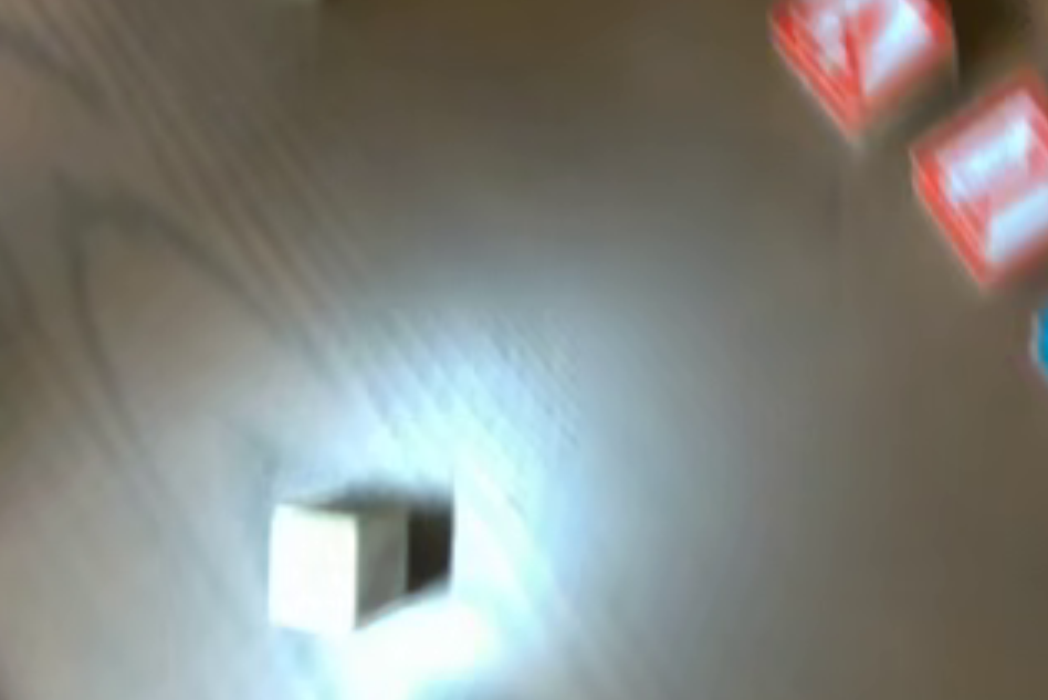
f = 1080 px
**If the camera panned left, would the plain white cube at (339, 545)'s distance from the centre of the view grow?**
No

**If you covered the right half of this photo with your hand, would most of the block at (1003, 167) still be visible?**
No

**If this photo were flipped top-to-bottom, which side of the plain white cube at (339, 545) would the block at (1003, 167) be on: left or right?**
Right

